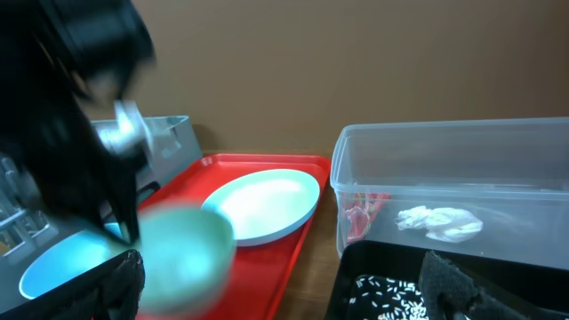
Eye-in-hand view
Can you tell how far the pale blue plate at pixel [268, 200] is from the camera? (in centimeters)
From the lens, the pale blue plate at pixel [268, 200] is about 47.1 centimeters away.
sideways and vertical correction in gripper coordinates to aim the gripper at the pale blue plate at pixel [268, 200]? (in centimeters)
To center the pale blue plate at pixel [268, 200] on the tool axis, the gripper moves 2.5 centimeters left and 18.6 centimeters down.
